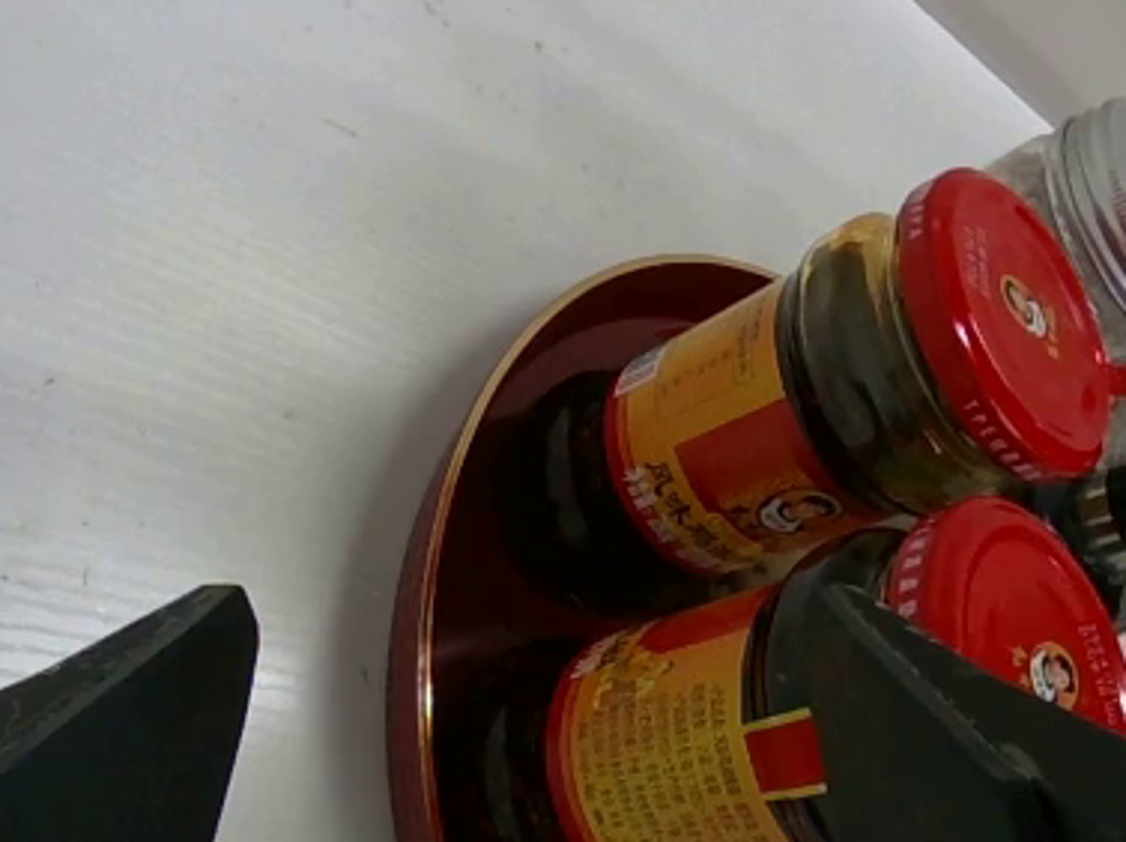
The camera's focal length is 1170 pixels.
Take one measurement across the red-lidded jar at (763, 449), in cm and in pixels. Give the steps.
True size ≈ 14.2 cm
Opposite edges: (529, 566), (1082, 290)
Apparent size = √((1082 - 529)² + (566 - 290)²) = 618 px
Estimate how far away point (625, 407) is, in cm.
27.3
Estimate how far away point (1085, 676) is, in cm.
19.7
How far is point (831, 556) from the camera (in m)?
0.202
